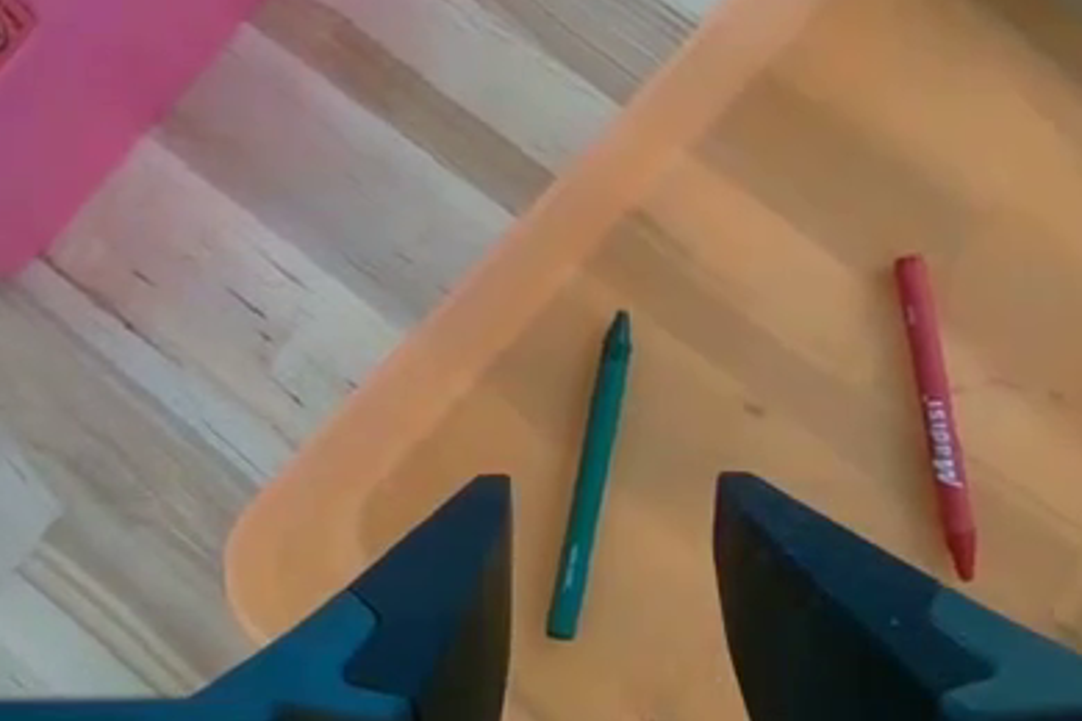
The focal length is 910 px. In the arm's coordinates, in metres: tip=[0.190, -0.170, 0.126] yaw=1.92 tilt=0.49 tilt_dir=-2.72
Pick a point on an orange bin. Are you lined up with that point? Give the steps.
Orange bin: at (800, 187)
Going straight down, the gripper lands at: (596, 494)
Error right in the picture ≈ 0.058 m
Error up in the picture ≈ 0.085 m
Picture right, in the arm's axes = (cos(yaw), sin(yaw)) = (cos(1.92), sin(1.92)) = (-0.342, 0.940)
Picture up, in the arm's axes = (-sin(yaw), cos(yaw)) = (-0.940, -0.342)
Move = error right × picture right + error up × picture up = 0.058 × (-0.342, 0.940) + 0.085 × (-0.940, -0.342) = (-0.100, 0.025) m
Target = tip + move = (0.190, -0.170) + (-0.100, 0.025) = (0.090, -0.145) m
Length of the move = √((-0.100)² + 0.025²) = 0.103 m
Lined up (within 0.02 m)? 0.103 ≥ 0.02, so no
